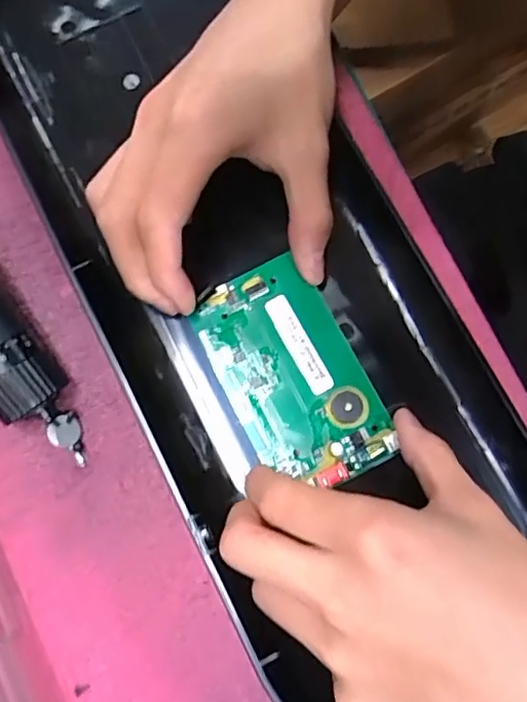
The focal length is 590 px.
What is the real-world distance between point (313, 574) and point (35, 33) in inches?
12.04

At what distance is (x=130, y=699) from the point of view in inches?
9.95

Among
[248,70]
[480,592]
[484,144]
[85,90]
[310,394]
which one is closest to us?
[480,592]

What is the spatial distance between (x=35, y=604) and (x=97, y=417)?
86mm

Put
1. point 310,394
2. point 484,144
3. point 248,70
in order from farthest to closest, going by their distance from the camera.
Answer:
1. point 484,144
2. point 310,394
3. point 248,70

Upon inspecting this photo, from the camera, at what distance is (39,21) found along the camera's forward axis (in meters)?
0.325

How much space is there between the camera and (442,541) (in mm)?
188

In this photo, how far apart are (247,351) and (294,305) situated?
31 mm

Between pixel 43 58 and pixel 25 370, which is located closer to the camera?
pixel 25 370

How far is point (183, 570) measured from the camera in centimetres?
26.4

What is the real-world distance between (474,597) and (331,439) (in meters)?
0.098

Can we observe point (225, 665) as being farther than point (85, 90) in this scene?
No

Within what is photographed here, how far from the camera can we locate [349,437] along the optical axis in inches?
10.24

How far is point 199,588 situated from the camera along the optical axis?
0.859ft

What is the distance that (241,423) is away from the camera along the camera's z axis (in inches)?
10.61

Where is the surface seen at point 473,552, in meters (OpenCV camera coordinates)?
(0.069, 0.066, 0.187)

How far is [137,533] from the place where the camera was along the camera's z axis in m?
0.268

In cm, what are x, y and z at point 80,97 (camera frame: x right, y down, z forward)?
(-9.5, -13.2, 31.6)

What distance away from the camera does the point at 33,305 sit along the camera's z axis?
0.296 meters

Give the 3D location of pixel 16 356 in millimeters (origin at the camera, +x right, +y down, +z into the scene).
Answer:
(-106, 2, 260)

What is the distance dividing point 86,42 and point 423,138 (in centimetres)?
60.1

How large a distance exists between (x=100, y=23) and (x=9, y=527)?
26.1cm

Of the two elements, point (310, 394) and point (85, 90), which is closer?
point (310, 394)
